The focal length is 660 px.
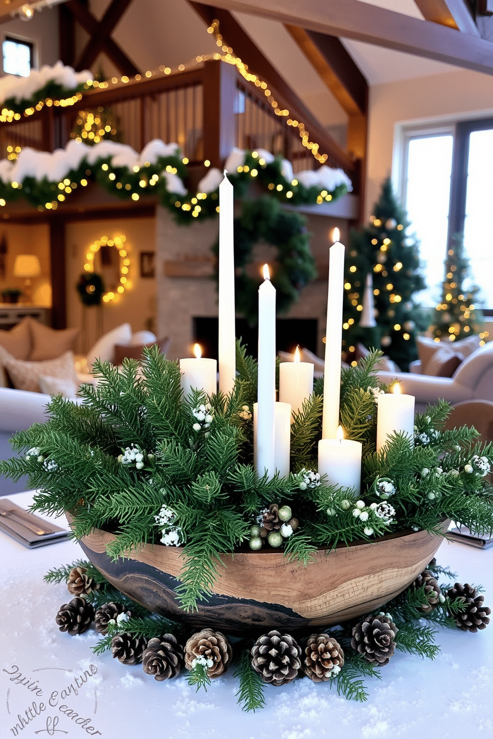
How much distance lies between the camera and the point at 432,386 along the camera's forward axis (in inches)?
133

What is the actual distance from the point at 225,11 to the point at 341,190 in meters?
3.04

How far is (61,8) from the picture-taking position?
10398 mm

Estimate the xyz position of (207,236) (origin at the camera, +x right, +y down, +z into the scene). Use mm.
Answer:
(-420, -1451, 7164)

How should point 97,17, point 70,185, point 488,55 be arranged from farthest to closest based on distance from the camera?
point 97,17, point 70,185, point 488,55

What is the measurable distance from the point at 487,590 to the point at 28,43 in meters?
11.5

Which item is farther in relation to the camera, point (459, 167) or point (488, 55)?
point (459, 167)

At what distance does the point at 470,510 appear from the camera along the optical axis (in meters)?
0.64

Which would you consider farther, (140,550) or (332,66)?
(332,66)

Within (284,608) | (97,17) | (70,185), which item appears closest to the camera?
(284,608)

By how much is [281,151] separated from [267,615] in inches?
308

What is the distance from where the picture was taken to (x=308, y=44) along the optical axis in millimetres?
7508

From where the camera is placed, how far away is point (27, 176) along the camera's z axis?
7039 mm

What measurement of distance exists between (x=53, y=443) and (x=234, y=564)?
0.70 ft

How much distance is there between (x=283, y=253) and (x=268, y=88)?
6.04 feet

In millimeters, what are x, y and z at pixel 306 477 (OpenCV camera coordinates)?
(56, 100, 610)

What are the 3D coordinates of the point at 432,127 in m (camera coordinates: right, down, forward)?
(2.20, -2.87, 7.76)

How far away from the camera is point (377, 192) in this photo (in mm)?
8031

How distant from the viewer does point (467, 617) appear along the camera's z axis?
2.35 feet

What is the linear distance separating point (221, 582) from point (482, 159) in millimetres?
7761

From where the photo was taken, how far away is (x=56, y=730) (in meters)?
0.55

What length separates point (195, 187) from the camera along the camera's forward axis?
251 inches

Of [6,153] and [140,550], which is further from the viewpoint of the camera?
[6,153]
